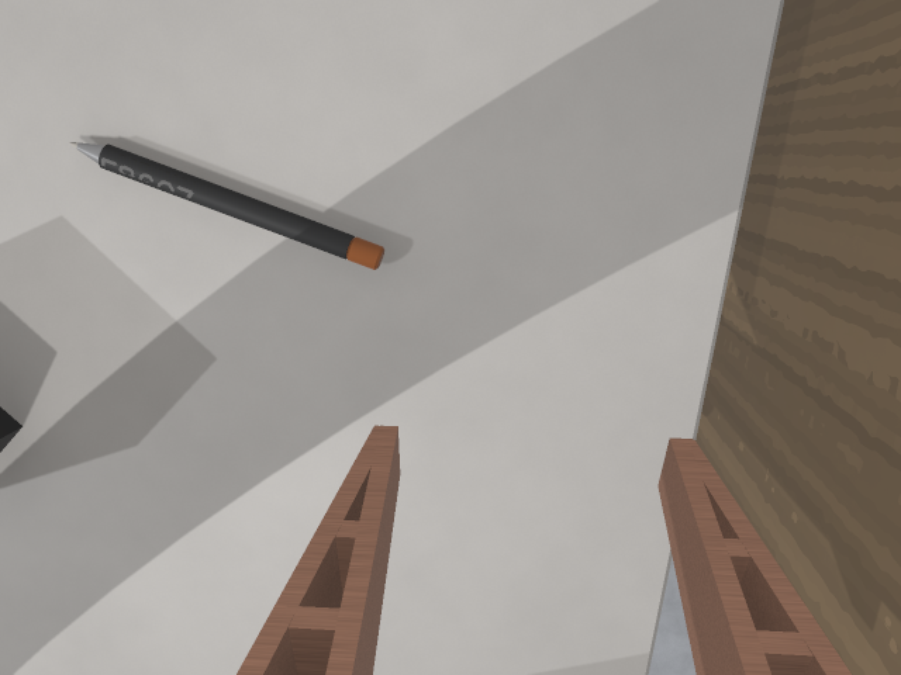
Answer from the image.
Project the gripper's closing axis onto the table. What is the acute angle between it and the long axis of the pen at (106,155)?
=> ~18 deg
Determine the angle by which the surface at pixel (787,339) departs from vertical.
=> ~0 deg
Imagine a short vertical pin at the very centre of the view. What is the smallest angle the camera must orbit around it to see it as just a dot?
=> ~15 deg
